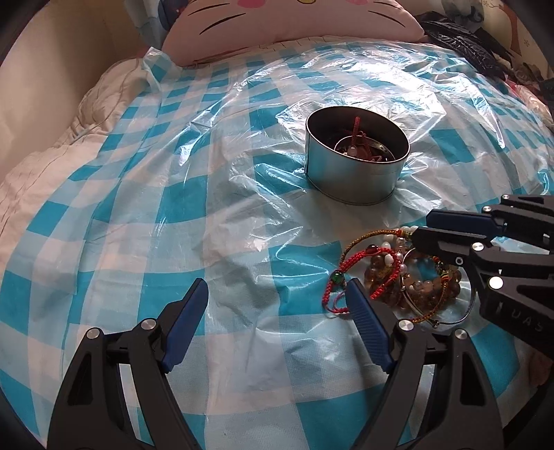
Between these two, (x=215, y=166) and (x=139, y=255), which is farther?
(x=215, y=166)

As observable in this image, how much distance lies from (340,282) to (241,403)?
0.096 metres

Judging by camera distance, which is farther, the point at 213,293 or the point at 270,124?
the point at 270,124

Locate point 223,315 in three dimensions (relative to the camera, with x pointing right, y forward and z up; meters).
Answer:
(-0.035, 0.131, -0.060)

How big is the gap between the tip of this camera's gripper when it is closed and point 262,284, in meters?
0.008

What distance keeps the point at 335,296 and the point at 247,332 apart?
5.9cm

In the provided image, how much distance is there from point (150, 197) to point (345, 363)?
234mm

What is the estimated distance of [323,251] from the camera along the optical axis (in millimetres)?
154

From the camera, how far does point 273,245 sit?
0.507 ft

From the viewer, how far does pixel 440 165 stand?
180 mm

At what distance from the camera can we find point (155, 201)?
206 mm

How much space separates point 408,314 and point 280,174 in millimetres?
163

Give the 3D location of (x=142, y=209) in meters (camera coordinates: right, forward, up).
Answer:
(-0.141, 0.195, 0.017)

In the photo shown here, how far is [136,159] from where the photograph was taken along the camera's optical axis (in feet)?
0.846

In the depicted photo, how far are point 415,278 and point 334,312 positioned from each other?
0.222ft

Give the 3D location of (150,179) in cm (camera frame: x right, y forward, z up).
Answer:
(-14.8, 21.9, 5.4)

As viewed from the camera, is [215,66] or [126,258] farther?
[215,66]

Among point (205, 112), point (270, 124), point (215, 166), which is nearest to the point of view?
point (215, 166)

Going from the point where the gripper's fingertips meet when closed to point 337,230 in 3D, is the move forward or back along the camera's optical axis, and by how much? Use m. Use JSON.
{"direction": "forward", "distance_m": 0.032}

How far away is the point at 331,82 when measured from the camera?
1.080 feet

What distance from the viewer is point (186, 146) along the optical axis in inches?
10.20

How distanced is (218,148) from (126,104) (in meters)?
0.406

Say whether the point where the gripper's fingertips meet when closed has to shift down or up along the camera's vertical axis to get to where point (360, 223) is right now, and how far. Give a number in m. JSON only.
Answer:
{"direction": "up", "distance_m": 0.037}

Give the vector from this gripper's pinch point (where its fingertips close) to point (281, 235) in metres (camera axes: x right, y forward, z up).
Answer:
(0.005, 0.030, 0.027)

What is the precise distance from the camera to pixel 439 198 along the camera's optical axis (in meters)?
0.160

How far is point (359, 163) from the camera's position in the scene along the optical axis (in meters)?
0.145

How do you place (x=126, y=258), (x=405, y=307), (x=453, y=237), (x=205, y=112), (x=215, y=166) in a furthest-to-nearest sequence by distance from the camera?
1. (x=205, y=112)
2. (x=215, y=166)
3. (x=126, y=258)
4. (x=405, y=307)
5. (x=453, y=237)
